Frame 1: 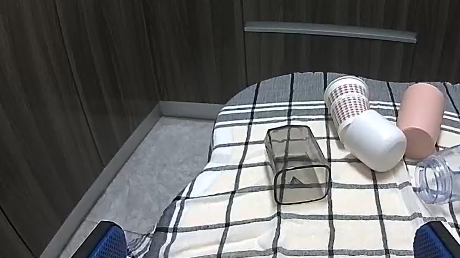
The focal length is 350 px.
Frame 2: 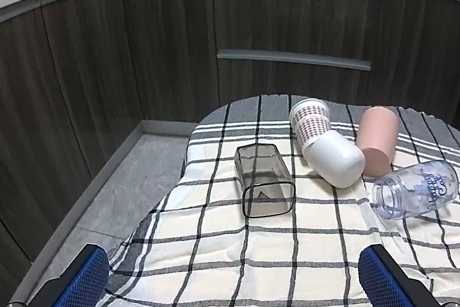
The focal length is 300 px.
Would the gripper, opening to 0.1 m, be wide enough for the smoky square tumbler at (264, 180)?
yes
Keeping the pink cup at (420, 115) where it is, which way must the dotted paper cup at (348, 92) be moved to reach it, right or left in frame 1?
right
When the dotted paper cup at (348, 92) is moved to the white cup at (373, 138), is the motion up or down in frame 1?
down
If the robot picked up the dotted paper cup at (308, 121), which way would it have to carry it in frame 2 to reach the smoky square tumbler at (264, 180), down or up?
down
